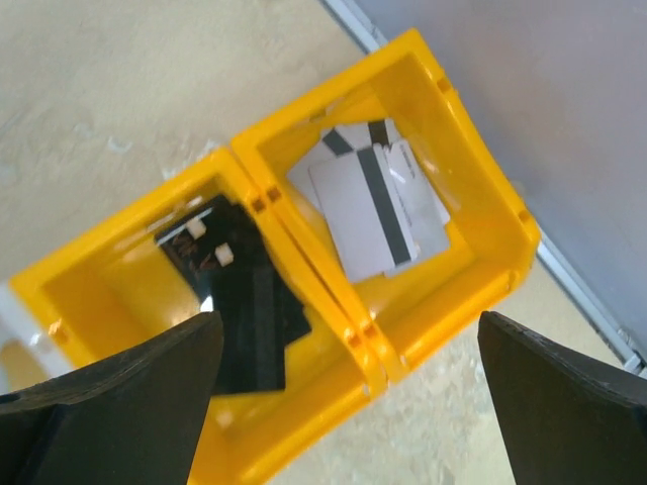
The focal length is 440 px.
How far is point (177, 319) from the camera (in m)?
0.291
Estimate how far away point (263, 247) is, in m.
0.297
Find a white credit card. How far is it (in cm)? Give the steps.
Location: (352, 181)
Opposite edges: (343, 154), (385, 271)
Size in pixels = sqrt((385 - 343)**2 + (271 - 154)**2) = 124 px
Actual size ~ 8.8 cm
Depth = focal length * actual size / size in pixels = 440 * 8.8 / 124 = 31.2 cm
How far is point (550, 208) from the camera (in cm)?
33.9
